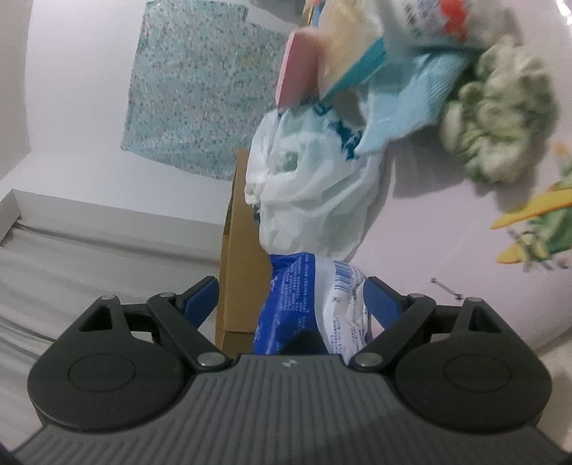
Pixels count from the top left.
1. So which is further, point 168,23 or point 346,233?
point 168,23
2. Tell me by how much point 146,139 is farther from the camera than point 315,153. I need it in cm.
166.9 cm
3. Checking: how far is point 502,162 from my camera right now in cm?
8.7 cm
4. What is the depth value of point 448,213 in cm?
15.0 cm
